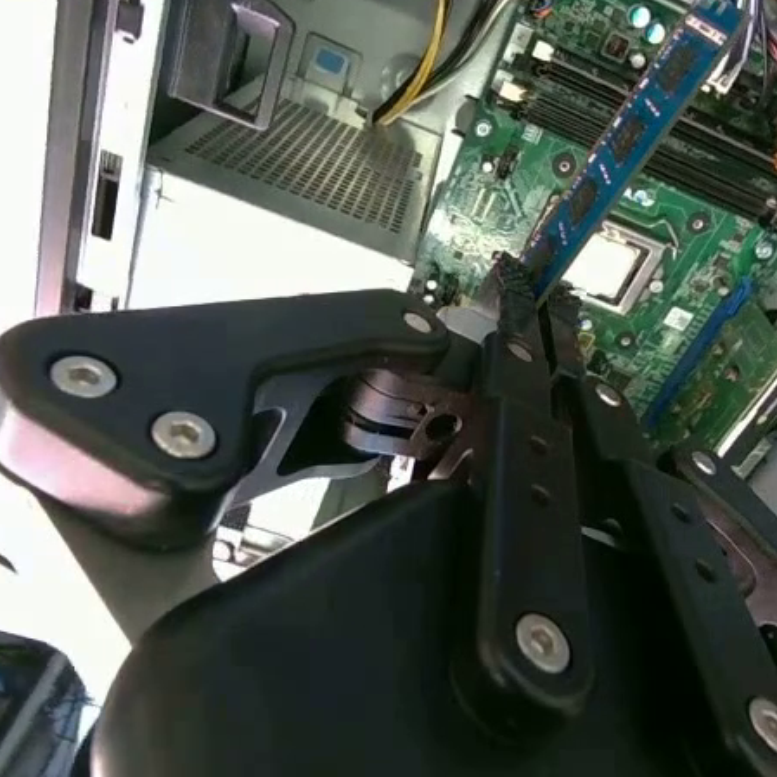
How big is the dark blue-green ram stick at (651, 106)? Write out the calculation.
True size ≈ 6.7 cm
Edges: (532, 271), (726, 4)
Size in pixels = √((726 − 532)² + (271 − 4)²) = 330 px
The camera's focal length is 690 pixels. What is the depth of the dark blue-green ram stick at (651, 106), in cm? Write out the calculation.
Distance from the camera = focal length × true size / size in pixels = 690 × 6.7 / 330 = 14.0 cm
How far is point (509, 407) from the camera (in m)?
0.100
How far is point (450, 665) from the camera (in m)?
0.064
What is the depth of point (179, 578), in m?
0.070
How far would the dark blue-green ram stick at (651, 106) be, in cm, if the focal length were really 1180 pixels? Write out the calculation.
Distance from the camera = focal length × true size / size in pixels = 1180 × 6.7 / 330 = 24.0 cm
